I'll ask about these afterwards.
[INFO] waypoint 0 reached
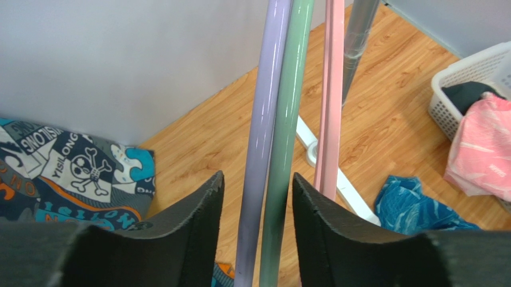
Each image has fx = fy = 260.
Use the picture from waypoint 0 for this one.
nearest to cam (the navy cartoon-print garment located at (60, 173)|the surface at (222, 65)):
The navy cartoon-print garment located at (60, 173).
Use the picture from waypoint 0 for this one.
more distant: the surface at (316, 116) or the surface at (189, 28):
The surface at (316, 116).
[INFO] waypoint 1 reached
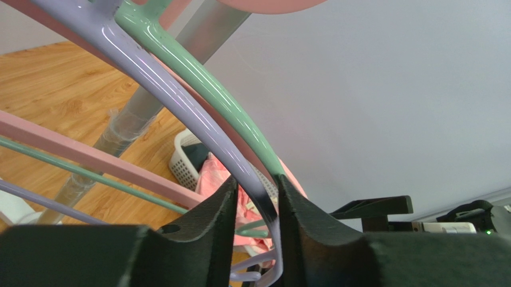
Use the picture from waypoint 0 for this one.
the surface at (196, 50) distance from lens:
522 mm.
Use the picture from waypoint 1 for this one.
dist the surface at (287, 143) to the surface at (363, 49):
326 mm.
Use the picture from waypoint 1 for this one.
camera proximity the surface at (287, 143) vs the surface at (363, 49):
The surface at (363, 49).
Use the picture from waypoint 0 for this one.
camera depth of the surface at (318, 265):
83 mm.
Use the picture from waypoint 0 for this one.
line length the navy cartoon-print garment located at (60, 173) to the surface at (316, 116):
521 mm.
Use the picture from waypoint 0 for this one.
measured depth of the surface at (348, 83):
299 mm.
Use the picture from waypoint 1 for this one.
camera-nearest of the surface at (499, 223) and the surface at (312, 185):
The surface at (499, 223).
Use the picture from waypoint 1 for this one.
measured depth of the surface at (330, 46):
626 mm.
